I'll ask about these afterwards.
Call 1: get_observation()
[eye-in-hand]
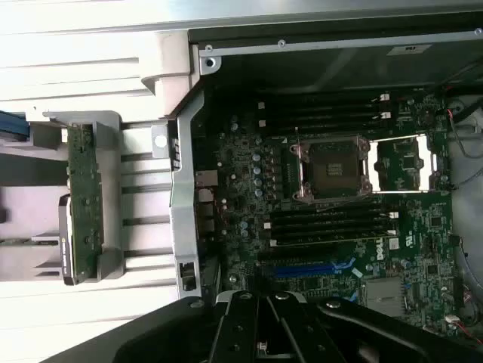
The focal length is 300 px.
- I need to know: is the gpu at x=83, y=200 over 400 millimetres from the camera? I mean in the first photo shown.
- No
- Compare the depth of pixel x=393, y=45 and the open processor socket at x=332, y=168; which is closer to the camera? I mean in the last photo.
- Pixel x=393, y=45
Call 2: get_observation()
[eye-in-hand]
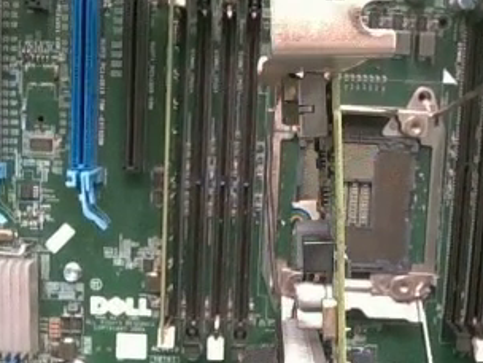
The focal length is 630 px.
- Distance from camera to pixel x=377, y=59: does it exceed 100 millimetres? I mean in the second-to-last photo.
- Yes
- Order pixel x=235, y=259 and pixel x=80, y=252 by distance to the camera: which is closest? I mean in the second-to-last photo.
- Pixel x=80, y=252
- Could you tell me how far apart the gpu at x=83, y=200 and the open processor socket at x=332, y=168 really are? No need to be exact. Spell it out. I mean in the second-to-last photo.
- Two hundred seventy-seven millimetres
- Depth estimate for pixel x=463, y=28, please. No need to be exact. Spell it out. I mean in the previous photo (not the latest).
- Two hundred five millimetres
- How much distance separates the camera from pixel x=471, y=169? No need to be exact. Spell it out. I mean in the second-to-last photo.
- Three hundred sixty-seven millimetres
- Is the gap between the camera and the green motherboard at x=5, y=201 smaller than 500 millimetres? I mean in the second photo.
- Yes
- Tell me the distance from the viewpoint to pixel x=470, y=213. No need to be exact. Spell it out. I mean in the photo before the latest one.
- Three hundred seventy-four millimetres
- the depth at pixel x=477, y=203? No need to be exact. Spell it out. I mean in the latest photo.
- Two hundred sixty-eight millimetres
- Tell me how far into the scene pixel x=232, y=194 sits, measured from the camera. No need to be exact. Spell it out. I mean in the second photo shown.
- Two hundred sixty-eight millimetres
